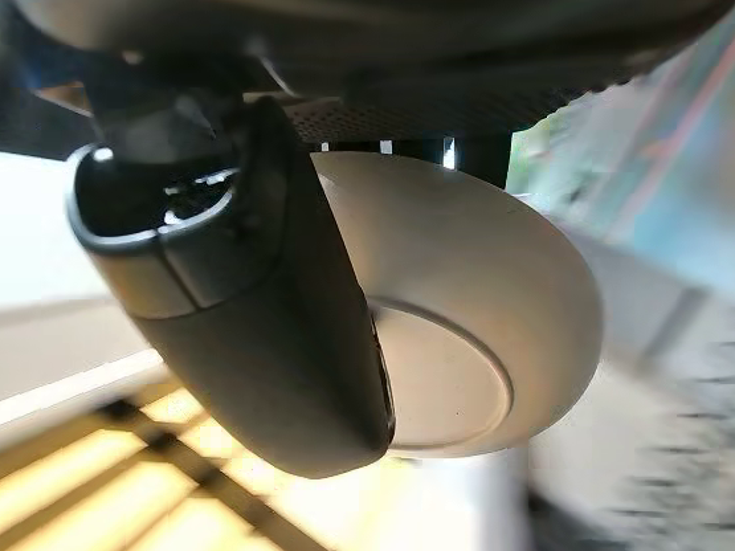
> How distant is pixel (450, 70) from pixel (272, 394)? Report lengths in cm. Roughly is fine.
5cm
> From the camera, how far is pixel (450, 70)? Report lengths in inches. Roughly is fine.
2in
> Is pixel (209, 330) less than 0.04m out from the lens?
No
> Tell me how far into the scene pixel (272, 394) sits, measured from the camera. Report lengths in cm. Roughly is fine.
6cm
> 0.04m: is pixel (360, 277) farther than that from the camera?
Yes
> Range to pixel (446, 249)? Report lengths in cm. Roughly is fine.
10cm
